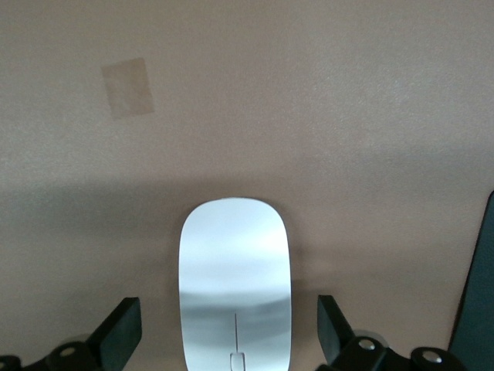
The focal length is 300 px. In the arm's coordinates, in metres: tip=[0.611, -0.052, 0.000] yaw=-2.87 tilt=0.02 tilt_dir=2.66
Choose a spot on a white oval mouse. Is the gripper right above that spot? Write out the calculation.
White oval mouse: pixel (234, 283)
Spot straight below the gripper: (230, 302)
Error right in the image ≈ 0.002 m
Error up in the image ≈ 0.014 m
Image right, in the arm's axes = (cos(yaw), sin(yaw)) = (cos(-2.87), sin(-2.87)) = (-0.963, -0.268)
Image up, in the arm's axes = (-sin(yaw), cos(yaw)) = (0.268, -0.963)
Move = error right × image right + error up × image up = 0.002 × (-0.963, -0.268) + 0.014 × (0.268, -0.963) = (0.002, -0.014) m
Goal = tip + move = (0.611, -0.052) + (0.002, -0.014) = (0.613, -0.066) m
Length of the move = √(0.002² + (-0.014)²) = 0.014 m
Lined up (within 0.02 m)? 0.014 < 0.02, so yes
